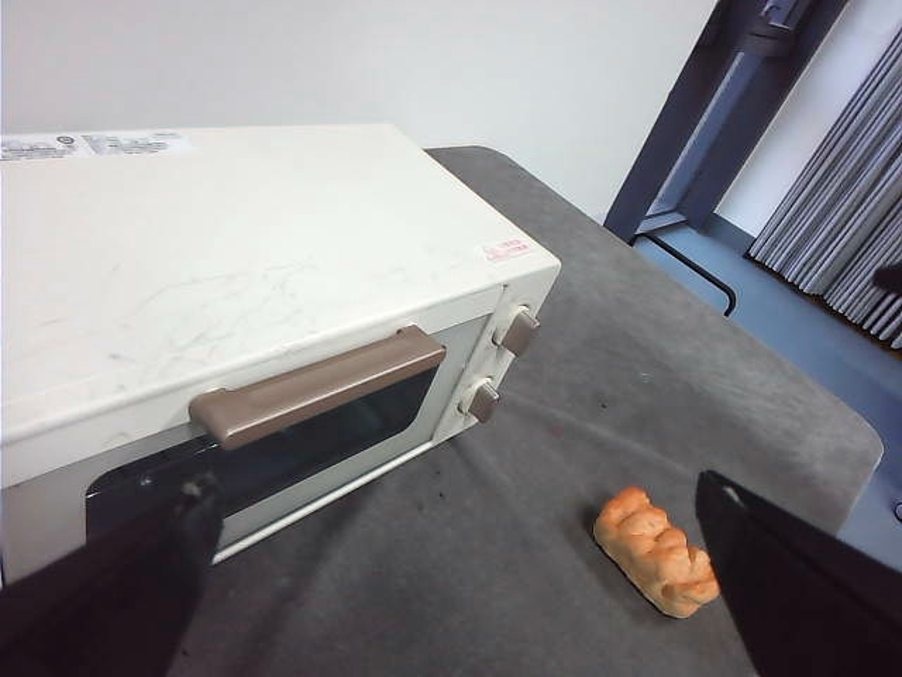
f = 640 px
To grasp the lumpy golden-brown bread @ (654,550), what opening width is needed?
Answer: 5.9 centimetres.
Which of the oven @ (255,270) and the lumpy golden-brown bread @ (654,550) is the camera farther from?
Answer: The lumpy golden-brown bread.
